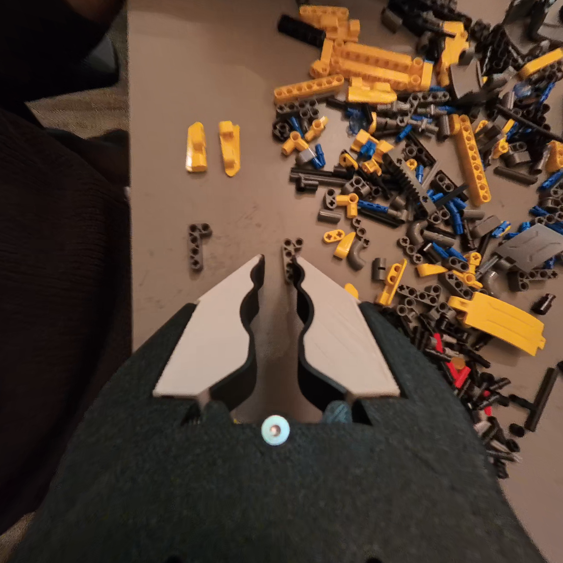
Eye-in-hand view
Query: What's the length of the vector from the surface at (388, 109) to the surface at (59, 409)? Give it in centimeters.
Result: 33.7 cm.
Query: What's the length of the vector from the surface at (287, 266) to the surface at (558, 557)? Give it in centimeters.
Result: 25.8 cm.
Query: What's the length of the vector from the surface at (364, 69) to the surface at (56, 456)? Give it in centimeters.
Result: 39.4 cm.
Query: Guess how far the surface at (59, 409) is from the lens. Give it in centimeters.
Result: 18.0 cm.
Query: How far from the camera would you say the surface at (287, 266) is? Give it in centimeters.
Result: 16.6 cm.
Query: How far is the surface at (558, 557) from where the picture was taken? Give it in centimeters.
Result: 15.3 cm.
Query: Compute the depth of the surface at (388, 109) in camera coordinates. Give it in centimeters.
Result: 17.8 cm.
